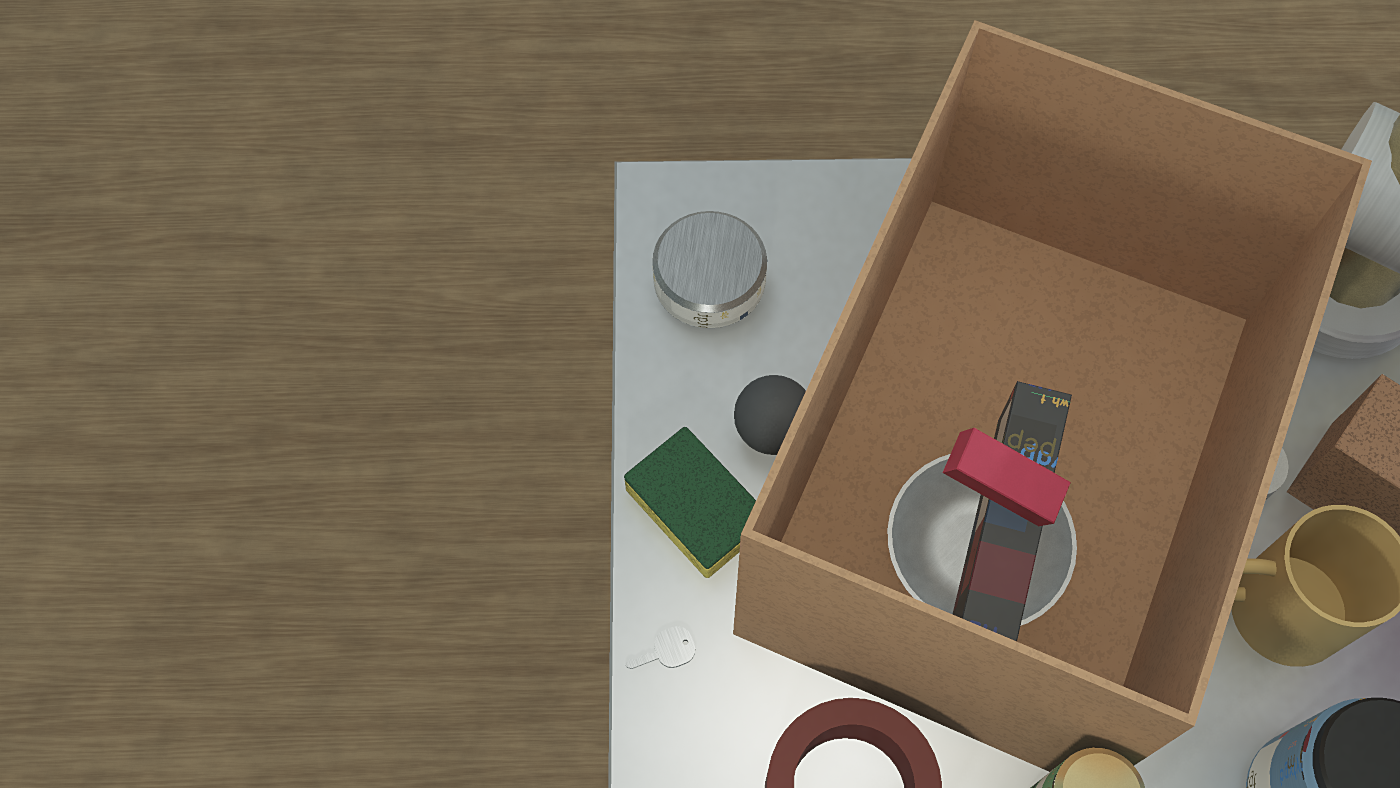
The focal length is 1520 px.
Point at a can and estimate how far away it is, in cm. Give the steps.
Location: (709, 269)
Edges: (709, 211), (709, 328)
Span in pixels = 328 - 211 = 117 px
True span ≈ 8.9 cm
Distance from the camera = focal length · true span / span in pixels = 1520 · 8.9 / 117 = 115.6 cm
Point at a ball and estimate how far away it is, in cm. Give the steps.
Location: (767, 411)
Edges: (748, 445), (780, 376)
Span in pixels = √((780 - 748)² + (445 - 376)²) = 76 px
True span ≈ 5.3 cm
Distance from the camera = focal length · true span / span in pixels = 1520 · 5.3 / 76 = 106.0 cm
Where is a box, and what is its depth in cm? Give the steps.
Location: (1006, 477)
Edges: (953, 447), (1060, 507)
Span in pixels = √((1060 - 953)² + (507 - 447)²) = 123 px
True span ≈ 7.5 cm
Distance from the camera = focal length · true span / span in pixels = 1520 · 7.5 / 123 = 92.7 cm
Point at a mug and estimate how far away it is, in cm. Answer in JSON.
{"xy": [1330, 575], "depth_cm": 105.1}
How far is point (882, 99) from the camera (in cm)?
205.2
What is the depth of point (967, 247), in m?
1.159
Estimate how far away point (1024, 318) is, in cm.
113.5
